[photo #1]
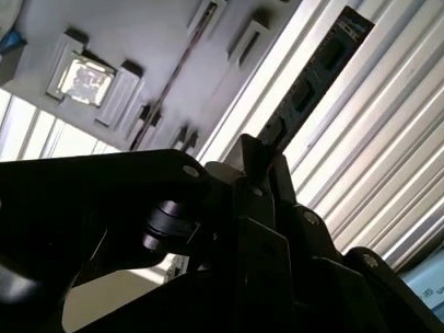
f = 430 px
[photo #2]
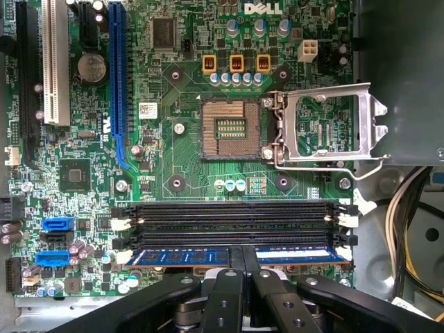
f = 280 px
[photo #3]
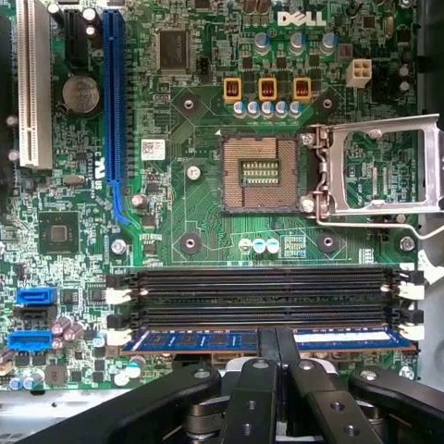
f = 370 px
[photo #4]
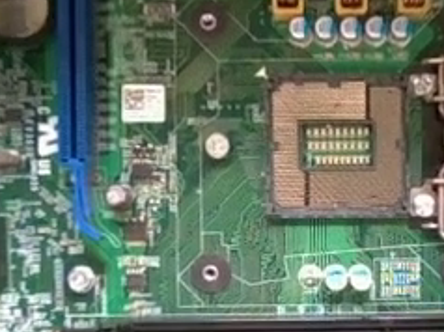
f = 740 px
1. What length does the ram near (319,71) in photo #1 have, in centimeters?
5.0 centimeters
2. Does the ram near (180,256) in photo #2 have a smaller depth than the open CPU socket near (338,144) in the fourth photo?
Yes
